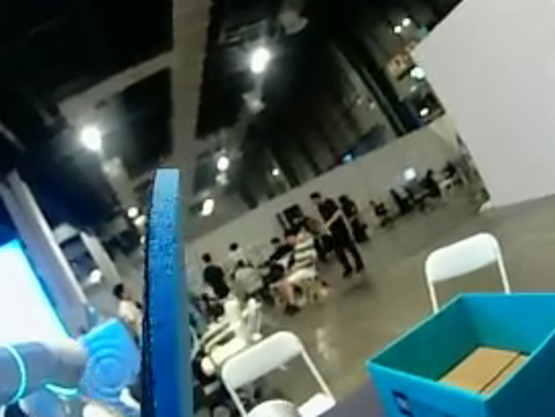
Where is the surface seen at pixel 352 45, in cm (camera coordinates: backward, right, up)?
(-734.0, 144.4, 299.1)

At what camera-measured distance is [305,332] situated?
505.2 centimetres

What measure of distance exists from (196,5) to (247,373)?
533.8 centimetres

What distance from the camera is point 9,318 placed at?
1600 millimetres

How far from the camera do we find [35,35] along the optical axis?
14.486ft

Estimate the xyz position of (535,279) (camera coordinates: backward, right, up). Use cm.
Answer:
(-293.1, 206.5, -38.7)

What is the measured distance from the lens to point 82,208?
6.545 m

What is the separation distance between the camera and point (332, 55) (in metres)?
7.537

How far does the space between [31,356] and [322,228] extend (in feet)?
22.172

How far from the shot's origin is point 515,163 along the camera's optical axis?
17.236 feet

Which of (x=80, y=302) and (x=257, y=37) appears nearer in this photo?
(x=80, y=302)

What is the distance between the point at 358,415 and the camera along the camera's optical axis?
2.900 ft

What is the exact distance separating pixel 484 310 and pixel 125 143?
6776 millimetres

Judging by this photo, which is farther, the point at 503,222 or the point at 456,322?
the point at 503,222

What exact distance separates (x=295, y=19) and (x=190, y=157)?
305.6cm

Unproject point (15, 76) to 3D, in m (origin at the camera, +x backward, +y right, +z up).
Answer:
(-4.639, -3.169, 1.942)

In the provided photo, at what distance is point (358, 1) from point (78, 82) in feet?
15.819

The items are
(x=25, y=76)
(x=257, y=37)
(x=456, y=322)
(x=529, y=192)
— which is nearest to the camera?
(x=456, y=322)

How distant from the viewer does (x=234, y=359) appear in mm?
1964

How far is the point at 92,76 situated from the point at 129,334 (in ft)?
13.445

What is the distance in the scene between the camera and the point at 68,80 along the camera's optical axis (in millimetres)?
5282

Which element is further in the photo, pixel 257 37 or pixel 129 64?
pixel 257 37

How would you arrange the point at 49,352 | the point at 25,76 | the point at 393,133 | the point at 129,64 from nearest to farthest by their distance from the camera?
the point at 49,352 → the point at 25,76 → the point at 129,64 → the point at 393,133
